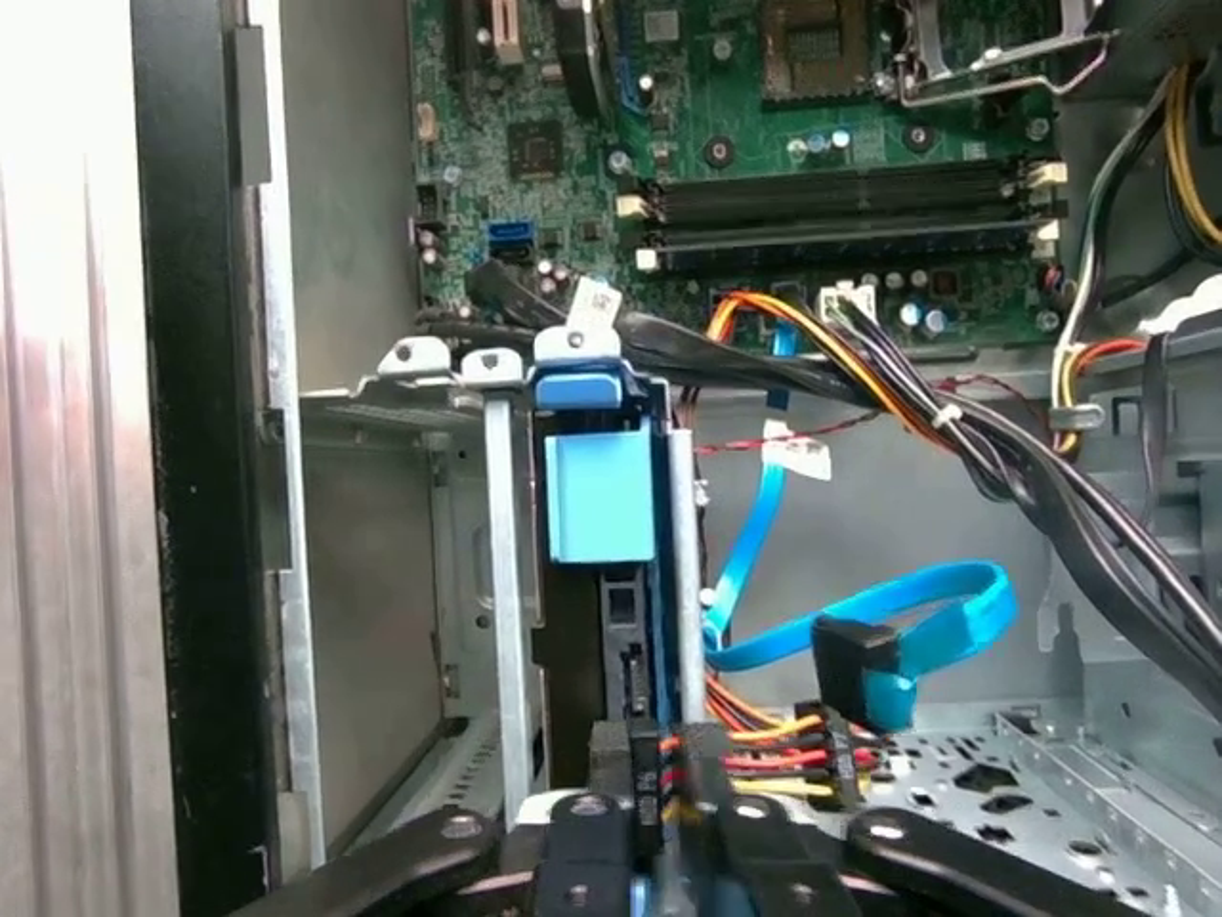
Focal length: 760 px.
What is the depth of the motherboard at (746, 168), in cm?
28.0
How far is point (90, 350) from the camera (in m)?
0.332
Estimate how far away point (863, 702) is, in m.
0.164
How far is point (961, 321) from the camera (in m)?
0.284
